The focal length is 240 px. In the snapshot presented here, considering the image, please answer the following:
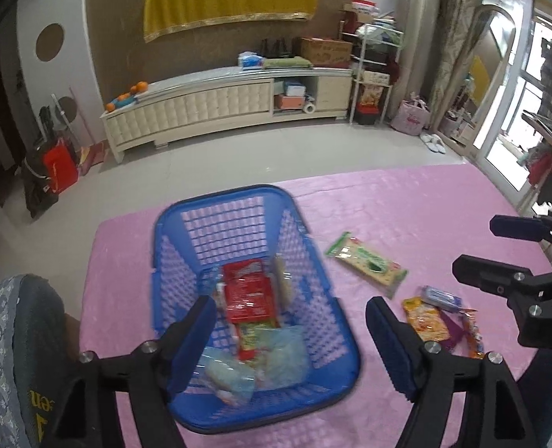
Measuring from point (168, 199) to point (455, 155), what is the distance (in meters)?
2.127

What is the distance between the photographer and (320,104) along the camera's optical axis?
1.555m

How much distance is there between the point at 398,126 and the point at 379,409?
6.352ft

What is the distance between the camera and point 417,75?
4.540 ft

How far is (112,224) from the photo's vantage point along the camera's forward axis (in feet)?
1.454

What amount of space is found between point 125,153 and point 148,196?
2.134ft

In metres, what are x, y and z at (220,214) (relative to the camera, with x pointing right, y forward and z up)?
(-0.076, 0.318, 0.014)

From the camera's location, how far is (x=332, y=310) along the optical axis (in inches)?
8.09

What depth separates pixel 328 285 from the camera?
221 mm

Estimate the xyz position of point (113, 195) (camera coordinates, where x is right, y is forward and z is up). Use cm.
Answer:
(-95.8, 116.7, 17.5)

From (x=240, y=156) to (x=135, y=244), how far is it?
104.0cm

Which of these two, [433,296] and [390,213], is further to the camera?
[390,213]

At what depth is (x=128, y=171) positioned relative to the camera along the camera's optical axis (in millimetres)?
1307

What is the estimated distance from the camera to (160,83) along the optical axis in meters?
1.265

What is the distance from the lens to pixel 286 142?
56.84 inches

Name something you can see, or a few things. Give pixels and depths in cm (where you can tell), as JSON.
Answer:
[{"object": "long cream cabinet", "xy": [227, 101], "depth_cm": 135.5}, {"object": "blue plastic basket", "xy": [247, 206], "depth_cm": 32.2}, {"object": "clear bluish bag", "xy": [282, 359]}, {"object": "green-and-cream packet", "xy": [366, 263], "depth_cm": 36.5}, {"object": "pink tablecloth", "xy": [403, 206], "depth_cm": 47.0}, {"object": "red packet", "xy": [249, 294], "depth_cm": 31.2}]

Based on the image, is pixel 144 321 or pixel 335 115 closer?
pixel 144 321

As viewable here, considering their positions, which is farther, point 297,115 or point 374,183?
point 297,115
